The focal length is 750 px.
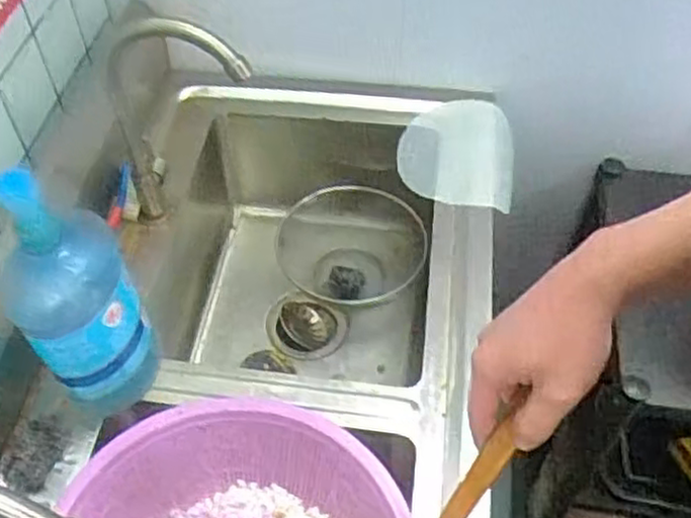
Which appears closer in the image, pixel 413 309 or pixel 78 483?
pixel 78 483

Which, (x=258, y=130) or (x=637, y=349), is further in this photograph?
(x=258, y=130)

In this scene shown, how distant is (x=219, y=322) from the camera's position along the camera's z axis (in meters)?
1.073

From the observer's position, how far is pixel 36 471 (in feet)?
2.282

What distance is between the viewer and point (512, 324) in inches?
19.61

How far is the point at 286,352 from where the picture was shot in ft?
3.398

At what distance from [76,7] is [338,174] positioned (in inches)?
17.43

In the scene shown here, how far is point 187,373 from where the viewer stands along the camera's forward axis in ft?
2.545

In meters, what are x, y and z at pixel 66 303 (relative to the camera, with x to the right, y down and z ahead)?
(-0.232, 0.037, 0.612)

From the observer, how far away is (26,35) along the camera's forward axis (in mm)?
869

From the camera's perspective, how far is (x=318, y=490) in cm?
78.5

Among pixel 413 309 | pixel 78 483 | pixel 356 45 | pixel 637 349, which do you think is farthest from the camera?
pixel 356 45

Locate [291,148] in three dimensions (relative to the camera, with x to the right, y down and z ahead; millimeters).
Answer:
(-80, -165, 1121)

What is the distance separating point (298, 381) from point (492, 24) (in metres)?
0.587

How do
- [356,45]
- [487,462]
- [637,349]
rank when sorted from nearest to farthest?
[487,462]
[637,349]
[356,45]

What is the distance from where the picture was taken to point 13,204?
577 millimetres

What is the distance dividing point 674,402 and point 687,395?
16 mm

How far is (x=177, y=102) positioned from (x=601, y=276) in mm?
782

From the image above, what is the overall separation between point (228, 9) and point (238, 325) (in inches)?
19.04

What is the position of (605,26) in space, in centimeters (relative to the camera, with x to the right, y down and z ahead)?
(36.3, -32.5, 107.5)

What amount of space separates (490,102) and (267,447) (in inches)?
22.05

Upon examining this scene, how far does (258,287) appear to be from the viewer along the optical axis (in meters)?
1.108

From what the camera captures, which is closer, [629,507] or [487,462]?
[487,462]
